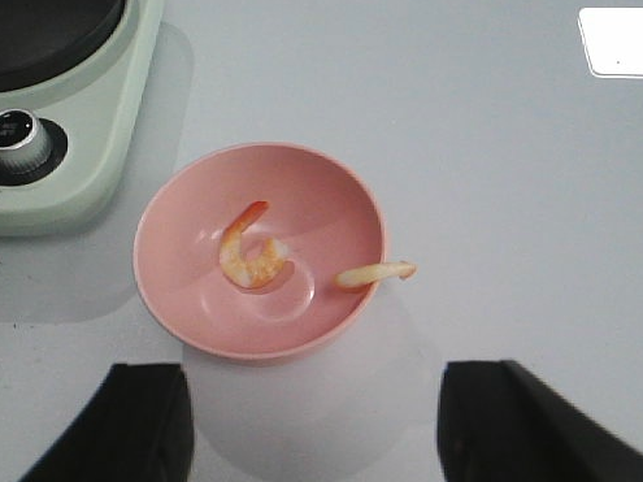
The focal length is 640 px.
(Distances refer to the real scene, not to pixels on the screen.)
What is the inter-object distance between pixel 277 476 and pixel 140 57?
0.28 meters

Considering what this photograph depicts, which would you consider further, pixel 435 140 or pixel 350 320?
pixel 435 140

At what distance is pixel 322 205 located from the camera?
15.26 inches

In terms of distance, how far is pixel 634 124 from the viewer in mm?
455

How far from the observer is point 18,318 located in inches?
15.05

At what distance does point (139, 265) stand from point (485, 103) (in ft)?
0.90

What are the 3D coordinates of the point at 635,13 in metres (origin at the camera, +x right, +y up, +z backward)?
(0.245, 0.178, -0.512)

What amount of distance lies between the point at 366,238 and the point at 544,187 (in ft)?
0.47

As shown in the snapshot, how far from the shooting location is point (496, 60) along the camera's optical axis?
48.9 cm

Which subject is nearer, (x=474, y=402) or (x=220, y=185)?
(x=474, y=402)

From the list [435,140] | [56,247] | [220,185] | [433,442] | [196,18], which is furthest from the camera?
[196,18]

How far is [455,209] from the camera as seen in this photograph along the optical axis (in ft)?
1.38

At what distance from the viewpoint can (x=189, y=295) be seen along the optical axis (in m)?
0.36

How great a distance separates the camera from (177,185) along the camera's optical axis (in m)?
0.36

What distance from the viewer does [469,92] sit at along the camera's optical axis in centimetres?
47.2

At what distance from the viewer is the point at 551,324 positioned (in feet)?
1.24

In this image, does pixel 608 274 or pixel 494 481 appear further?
pixel 608 274

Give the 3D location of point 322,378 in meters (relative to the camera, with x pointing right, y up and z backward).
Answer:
(0.001, -0.078, -0.364)

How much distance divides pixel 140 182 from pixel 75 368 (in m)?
0.13

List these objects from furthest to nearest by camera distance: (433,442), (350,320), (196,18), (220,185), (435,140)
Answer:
(196,18) > (435,140) > (220,185) > (433,442) > (350,320)

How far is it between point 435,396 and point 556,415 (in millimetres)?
273

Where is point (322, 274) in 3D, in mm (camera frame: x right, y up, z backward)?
(1, -20, -385)

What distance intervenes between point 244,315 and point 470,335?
0.13 m
